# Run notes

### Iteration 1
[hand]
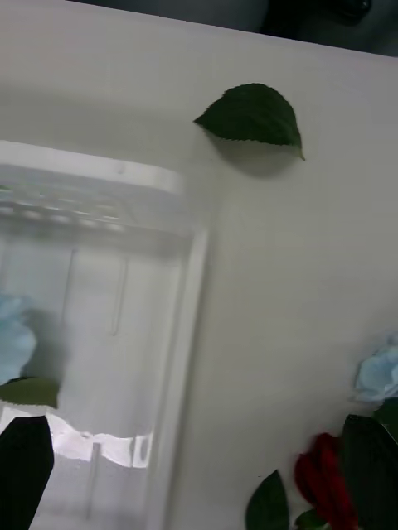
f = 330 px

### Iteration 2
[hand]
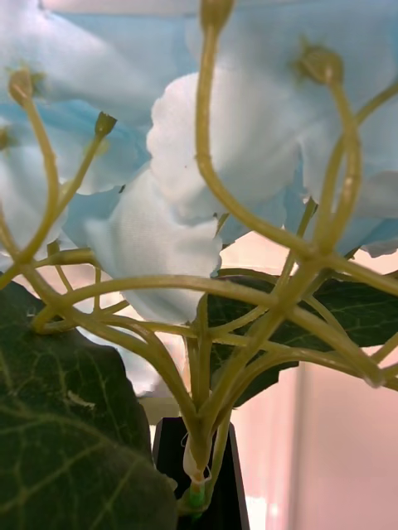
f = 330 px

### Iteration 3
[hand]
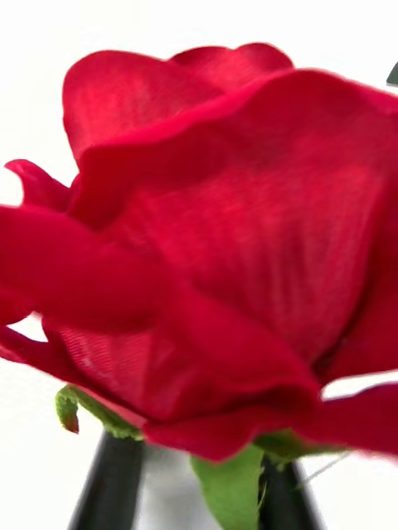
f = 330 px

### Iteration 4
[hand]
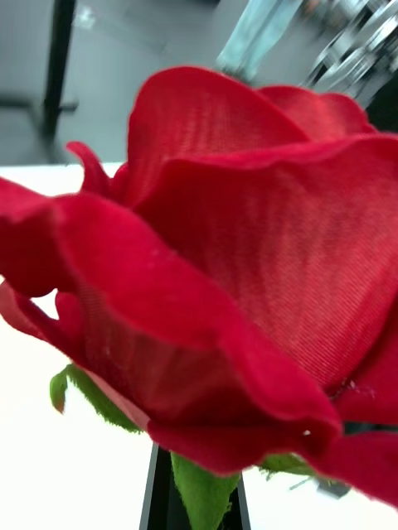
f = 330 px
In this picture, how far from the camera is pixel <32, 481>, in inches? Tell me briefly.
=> Depth: 11.4 in.
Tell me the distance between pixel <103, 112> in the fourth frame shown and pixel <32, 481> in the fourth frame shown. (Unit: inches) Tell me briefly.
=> About 67.6 in.
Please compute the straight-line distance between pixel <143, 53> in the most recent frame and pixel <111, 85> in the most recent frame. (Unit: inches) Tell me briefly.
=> Around 19.5 in.
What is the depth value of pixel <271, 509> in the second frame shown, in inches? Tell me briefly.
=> About 12.4 in.
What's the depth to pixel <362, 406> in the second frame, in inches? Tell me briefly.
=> Approximately 12.2 in.
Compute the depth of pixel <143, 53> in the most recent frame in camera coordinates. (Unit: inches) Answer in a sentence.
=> Pixel <143, 53> in the most recent frame sits about 81.9 in away.
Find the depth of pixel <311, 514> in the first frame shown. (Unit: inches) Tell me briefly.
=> About 12.9 in.
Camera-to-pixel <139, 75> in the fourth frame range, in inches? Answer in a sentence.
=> I'd estimate 76.6 in.
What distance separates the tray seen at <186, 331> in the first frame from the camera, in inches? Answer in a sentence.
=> That's 12.6 in.
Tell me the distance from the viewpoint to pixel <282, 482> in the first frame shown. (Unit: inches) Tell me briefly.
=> Maybe 12.9 in.
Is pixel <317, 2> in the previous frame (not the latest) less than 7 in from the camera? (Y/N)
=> Y
